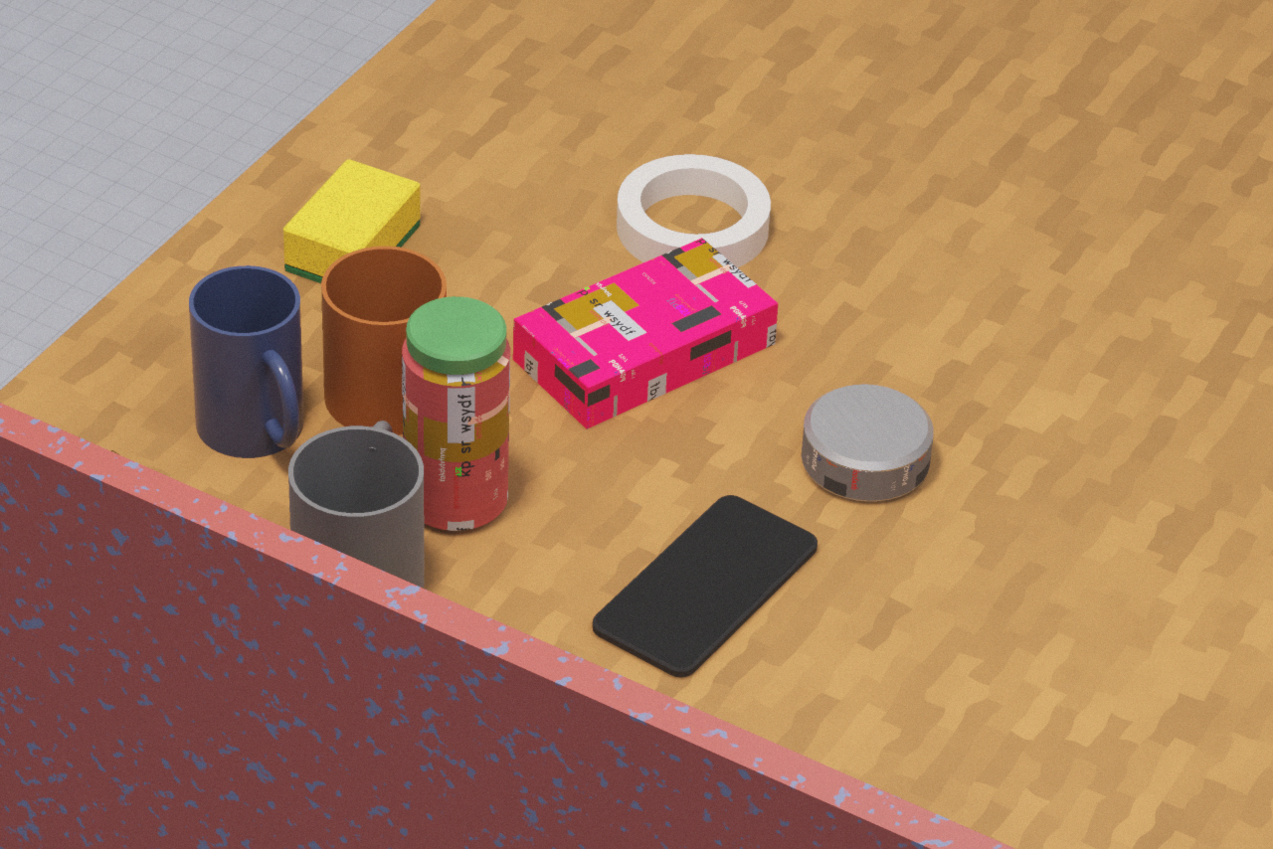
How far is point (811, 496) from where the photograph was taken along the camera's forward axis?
94.75 inches

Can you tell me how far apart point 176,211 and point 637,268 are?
137.2 cm

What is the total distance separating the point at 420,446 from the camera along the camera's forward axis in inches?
91.51

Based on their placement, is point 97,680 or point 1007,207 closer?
point 97,680

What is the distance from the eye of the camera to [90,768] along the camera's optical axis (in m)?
1.94

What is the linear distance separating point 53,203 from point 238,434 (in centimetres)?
146.1

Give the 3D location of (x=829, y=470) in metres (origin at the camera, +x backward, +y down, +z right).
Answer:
(-2.393, 0.030, 0.126)

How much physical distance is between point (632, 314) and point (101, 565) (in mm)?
717

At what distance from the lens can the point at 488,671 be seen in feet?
5.64

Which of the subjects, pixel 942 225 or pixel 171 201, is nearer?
pixel 942 225

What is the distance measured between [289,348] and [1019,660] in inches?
19.98

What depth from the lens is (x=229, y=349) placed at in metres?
2.35

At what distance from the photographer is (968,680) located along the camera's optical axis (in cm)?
228.5

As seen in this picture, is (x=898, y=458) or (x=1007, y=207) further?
(x=1007, y=207)

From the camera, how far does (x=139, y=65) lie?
13.086ft

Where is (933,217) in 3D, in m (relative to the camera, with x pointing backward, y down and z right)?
(-2.634, -0.148, 0.212)

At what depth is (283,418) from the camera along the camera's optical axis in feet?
7.74
